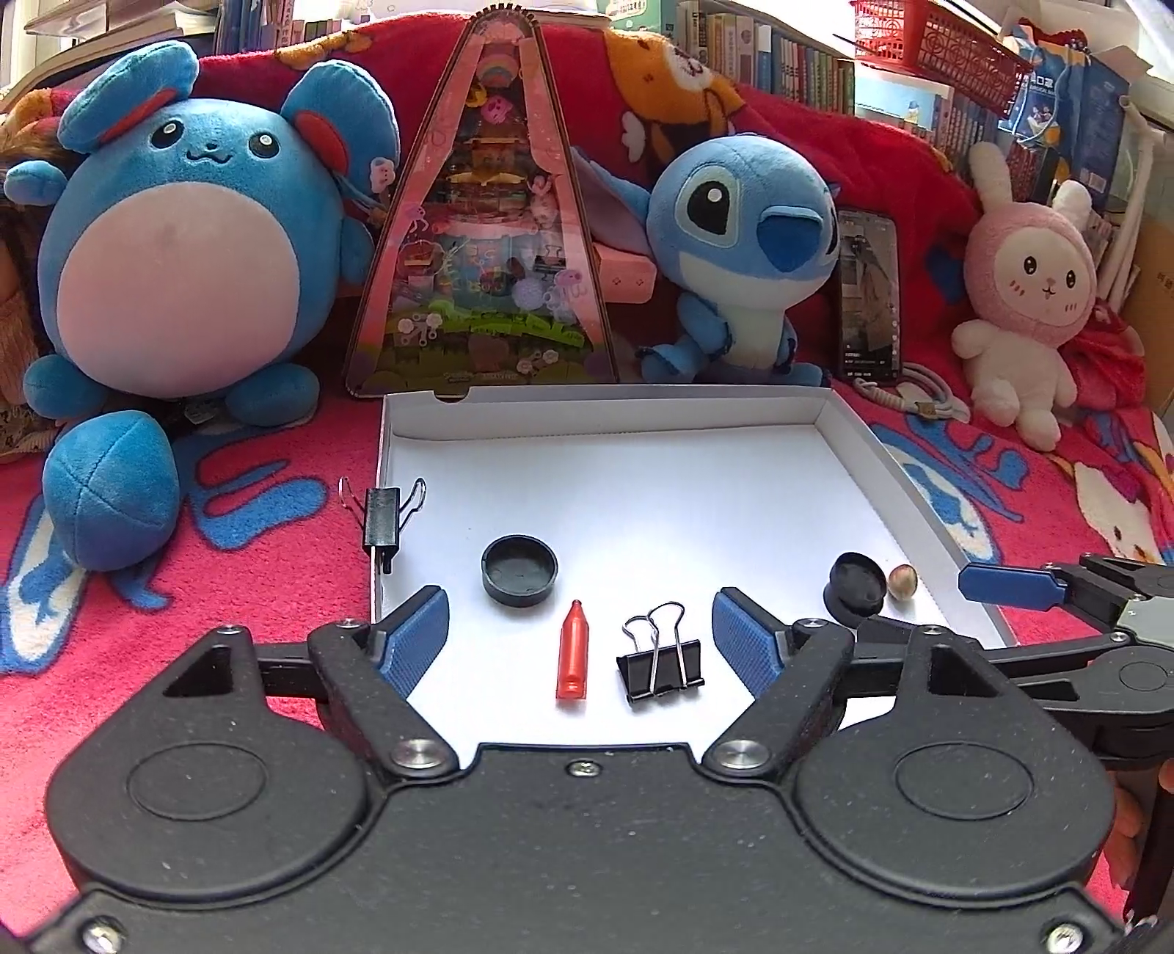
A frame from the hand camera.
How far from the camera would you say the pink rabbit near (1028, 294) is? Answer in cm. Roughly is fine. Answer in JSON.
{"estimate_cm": 39}
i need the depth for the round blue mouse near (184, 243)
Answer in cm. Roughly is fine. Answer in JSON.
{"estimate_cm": 20}
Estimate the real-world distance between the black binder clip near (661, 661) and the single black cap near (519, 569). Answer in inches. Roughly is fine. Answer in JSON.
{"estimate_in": 3}
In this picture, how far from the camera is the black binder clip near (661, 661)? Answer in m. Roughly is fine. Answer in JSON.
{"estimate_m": 0.21}
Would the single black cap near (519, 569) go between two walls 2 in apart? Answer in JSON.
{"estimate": true}
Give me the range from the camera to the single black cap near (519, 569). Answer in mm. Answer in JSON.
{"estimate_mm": 241}
